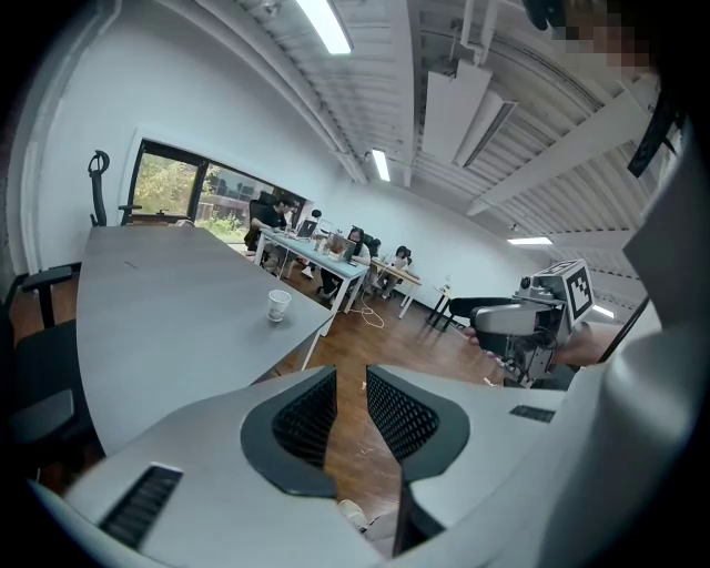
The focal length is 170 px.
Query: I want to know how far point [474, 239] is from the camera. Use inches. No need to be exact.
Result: Around 148 in.
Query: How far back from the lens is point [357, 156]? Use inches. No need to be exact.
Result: Point [357, 156] sits about 137 in away.
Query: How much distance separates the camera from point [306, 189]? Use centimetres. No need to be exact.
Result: The camera is 347 cm from point [306, 189].
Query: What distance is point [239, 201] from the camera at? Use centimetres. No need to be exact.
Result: That's 230 cm.
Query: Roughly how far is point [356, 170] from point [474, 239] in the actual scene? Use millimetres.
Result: Just about 3453 mm.
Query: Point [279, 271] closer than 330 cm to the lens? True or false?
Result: true
